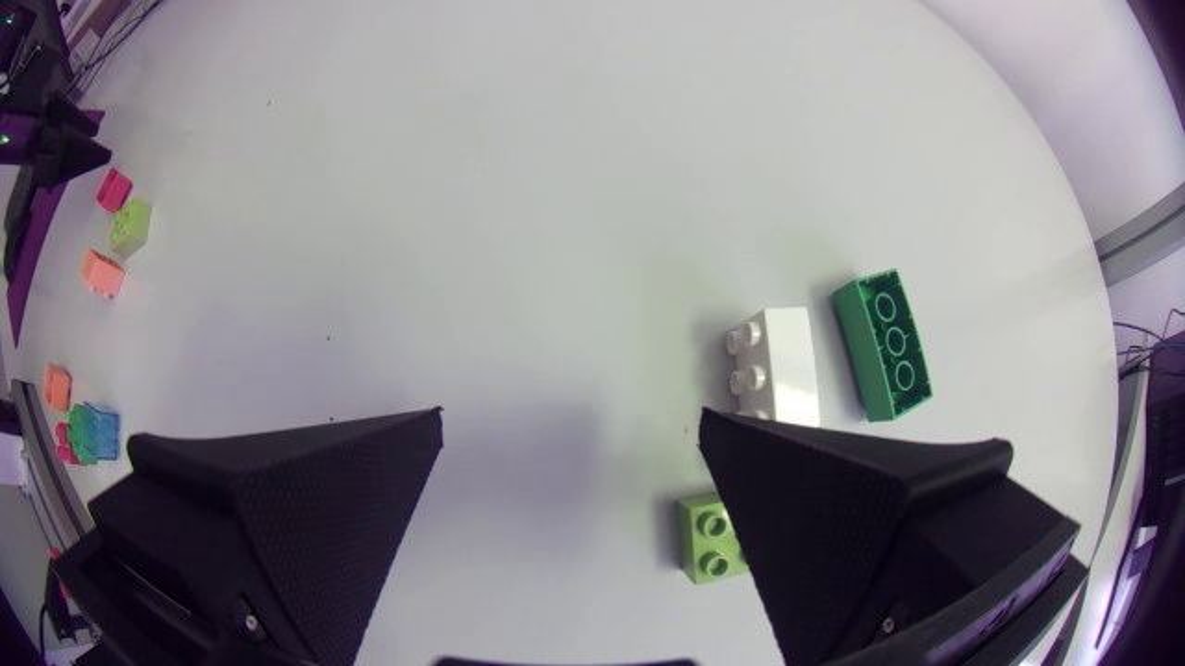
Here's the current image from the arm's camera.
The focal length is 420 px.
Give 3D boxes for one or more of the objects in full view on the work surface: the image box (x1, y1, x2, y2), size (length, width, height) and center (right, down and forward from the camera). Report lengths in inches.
- teal toy brick: [831, 270, 933, 422], [2.5, 1.6, 0.9], [5.2, 0.3, 6.3] in

